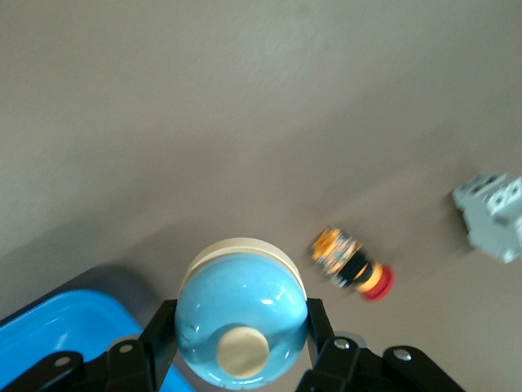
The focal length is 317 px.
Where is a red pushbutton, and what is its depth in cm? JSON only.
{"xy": [352, 264], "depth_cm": 28.4}
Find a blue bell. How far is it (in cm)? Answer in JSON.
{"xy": [240, 326], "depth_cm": 11.7}
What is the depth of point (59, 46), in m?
0.22
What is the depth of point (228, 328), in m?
0.12
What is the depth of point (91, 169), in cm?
24.9
